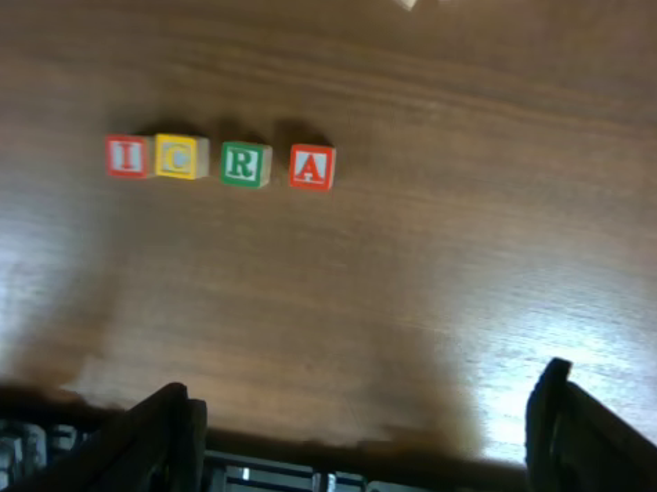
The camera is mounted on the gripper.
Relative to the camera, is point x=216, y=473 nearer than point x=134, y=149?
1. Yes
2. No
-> 2
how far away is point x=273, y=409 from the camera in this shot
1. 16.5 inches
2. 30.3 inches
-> 1
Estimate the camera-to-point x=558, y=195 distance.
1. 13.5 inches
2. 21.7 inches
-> 1
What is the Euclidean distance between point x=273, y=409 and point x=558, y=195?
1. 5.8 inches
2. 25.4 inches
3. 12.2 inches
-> 3
